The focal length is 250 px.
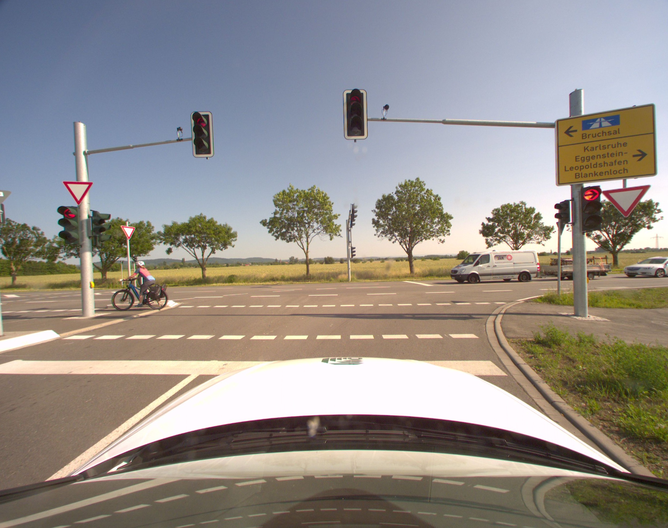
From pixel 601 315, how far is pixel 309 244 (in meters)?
29.1

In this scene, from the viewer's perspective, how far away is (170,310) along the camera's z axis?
891 cm

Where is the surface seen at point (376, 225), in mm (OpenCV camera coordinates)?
(5419, -5226, 36047)

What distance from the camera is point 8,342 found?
487 cm

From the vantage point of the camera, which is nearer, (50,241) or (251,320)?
(251,320)

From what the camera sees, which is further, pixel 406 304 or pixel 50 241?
pixel 50 241

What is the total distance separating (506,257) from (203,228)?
1278 inches

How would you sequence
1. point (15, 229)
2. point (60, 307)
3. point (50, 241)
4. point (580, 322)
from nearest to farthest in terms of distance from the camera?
point (580, 322)
point (60, 307)
point (15, 229)
point (50, 241)

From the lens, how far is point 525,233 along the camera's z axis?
36000 millimetres

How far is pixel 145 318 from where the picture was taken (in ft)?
24.8

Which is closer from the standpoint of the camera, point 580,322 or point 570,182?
point 580,322

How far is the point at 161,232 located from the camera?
105ft

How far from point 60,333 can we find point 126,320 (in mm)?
1639

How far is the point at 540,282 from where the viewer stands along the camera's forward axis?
1708cm

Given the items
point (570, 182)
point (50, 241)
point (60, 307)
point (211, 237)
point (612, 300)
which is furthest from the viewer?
point (50, 241)

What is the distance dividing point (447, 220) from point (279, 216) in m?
22.9

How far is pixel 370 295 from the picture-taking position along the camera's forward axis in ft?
39.1

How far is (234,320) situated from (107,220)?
19.9ft

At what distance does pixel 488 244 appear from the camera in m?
35.5

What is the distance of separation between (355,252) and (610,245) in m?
38.2

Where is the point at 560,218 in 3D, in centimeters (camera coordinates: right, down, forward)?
(809, -159, 911)

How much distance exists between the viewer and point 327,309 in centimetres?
853

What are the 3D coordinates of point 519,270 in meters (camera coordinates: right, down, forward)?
(12.83, 0.53, 17.70)
